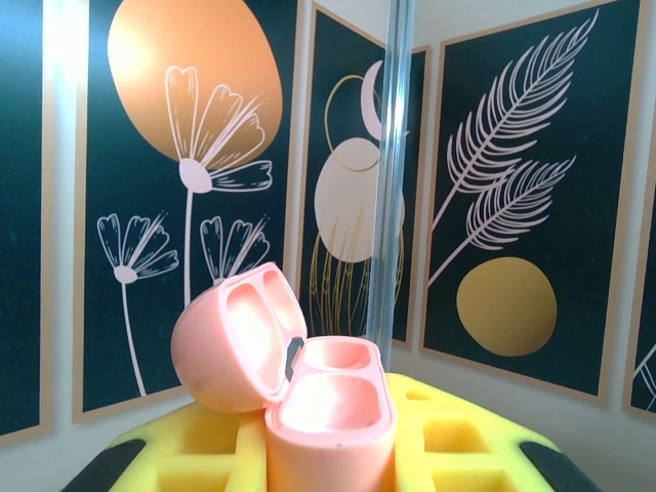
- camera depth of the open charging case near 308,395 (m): 0.071
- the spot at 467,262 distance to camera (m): 0.776
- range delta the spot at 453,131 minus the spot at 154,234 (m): 0.261
